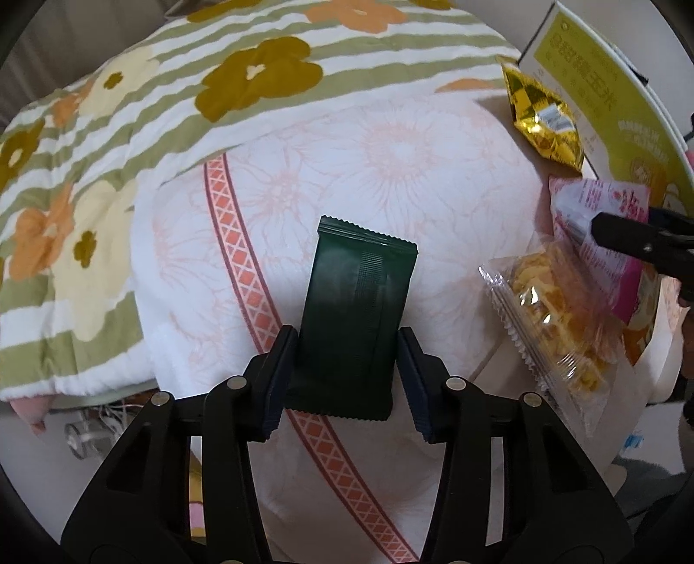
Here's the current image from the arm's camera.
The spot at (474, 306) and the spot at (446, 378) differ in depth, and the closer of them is the spot at (446, 378).
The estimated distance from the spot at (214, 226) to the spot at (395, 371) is 12.5cm.
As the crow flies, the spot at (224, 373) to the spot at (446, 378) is 10.5cm.
